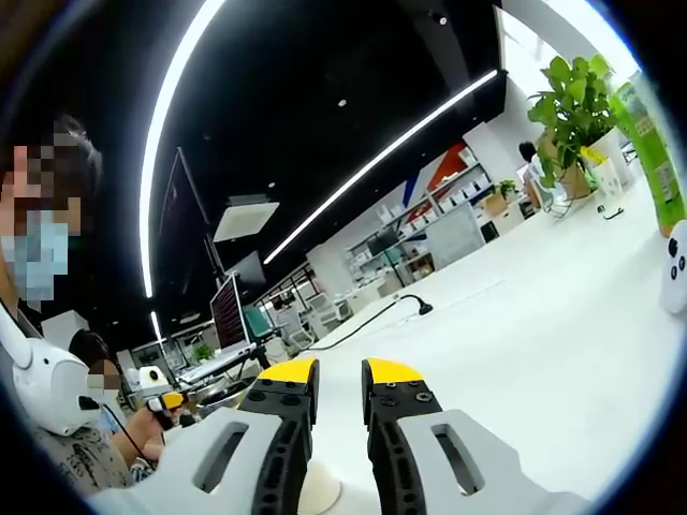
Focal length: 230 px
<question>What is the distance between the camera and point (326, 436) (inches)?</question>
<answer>around 8.2 inches</answer>
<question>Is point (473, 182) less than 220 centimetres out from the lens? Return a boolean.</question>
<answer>false</answer>
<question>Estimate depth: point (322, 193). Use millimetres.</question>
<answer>around 4250 millimetres</answer>
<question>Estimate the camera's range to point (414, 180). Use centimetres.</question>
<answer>around 492.3 centimetres</answer>
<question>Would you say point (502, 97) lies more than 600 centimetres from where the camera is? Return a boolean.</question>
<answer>false</answer>
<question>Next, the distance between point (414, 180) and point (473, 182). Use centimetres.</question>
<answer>around 143.1 centimetres</answer>
